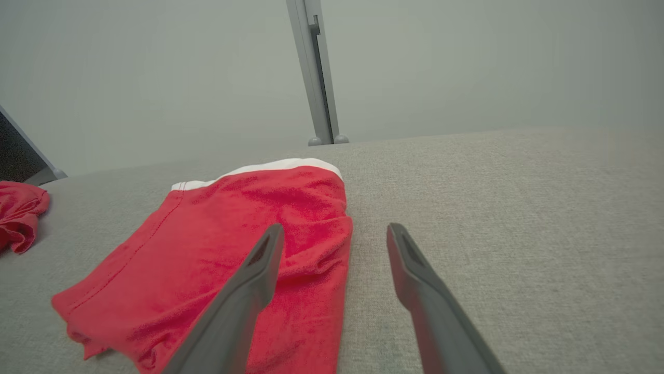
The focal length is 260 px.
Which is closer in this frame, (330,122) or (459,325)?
(459,325)

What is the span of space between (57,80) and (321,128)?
0.720m

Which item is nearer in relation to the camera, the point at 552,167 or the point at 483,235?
the point at 483,235

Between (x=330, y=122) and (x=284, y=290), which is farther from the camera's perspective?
(x=330, y=122)

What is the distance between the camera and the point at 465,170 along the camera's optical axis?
251 millimetres

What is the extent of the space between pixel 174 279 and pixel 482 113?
0.678m

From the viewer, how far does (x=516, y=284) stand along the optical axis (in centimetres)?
15.0

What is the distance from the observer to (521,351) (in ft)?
0.405

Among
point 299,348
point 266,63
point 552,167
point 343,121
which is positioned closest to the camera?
point 299,348

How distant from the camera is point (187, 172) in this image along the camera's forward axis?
1.160 ft

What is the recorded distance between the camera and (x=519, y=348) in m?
0.125

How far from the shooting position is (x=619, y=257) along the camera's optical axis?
153mm

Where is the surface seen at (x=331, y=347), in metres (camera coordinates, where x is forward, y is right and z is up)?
(0.127, -0.001, -0.069)

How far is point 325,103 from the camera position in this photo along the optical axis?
25.03 inches

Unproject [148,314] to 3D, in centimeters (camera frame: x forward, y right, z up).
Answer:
(13.3, -9.7, -5.6)

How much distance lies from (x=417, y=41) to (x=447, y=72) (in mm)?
93

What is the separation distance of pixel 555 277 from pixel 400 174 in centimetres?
14.9

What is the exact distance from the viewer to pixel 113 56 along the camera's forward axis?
59.6cm

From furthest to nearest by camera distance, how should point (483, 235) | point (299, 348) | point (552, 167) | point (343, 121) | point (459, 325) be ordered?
point (343, 121) > point (552, 167) > point (483, 235) > point (299, 348) > point (459, 325)

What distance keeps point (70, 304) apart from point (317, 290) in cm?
14.7

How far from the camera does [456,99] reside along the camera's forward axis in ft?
1.903

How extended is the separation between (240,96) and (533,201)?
2.099ft

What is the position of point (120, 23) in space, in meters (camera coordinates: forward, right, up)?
(0.548, -0.476, 0.414)
